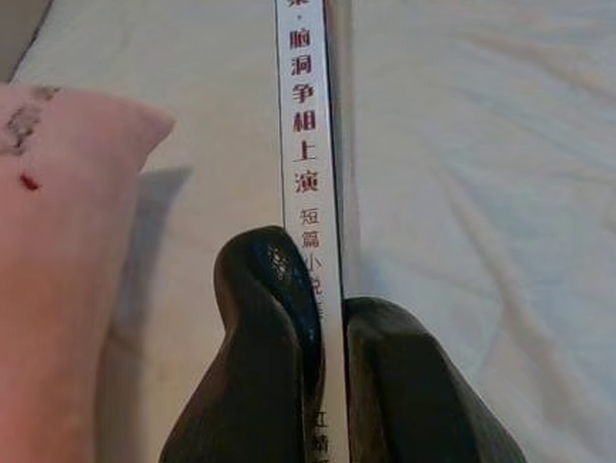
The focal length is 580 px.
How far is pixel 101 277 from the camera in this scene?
277mm

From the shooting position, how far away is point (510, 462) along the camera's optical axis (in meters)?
0.07

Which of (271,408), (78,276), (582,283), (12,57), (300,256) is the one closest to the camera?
(271,408)

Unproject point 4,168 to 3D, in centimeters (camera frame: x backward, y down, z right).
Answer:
(-26.7, -3.0, -14.3)

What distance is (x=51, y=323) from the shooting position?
0.23 meters

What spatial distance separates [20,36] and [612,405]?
2.530 ft

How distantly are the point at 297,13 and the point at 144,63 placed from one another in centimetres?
58.8

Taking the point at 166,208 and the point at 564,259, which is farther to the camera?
the point at 166,208

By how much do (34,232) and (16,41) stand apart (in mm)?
584

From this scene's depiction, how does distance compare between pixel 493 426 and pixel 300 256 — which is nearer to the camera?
pixel 493 426

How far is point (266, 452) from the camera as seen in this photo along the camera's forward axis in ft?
0.20

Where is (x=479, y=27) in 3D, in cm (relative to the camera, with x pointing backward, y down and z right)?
(-54.9, -18.6, 15.6)

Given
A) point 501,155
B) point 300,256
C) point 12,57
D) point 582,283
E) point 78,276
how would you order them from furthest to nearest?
1. point 12,57
2. point 501,155
3. point 582,283
4. point 78,276
5. point 300,256

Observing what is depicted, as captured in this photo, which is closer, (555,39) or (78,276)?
(78,276)

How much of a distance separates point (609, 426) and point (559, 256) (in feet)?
0.34

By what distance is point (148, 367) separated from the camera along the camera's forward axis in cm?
31.7

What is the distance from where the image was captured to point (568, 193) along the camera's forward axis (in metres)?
0.36

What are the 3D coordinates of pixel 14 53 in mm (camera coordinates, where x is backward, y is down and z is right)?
(-706, -221, -364)

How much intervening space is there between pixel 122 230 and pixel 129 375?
0.08 m

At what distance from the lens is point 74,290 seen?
251 mm

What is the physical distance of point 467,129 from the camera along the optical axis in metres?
0.43

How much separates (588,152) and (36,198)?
335mm

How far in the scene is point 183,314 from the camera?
346 mm
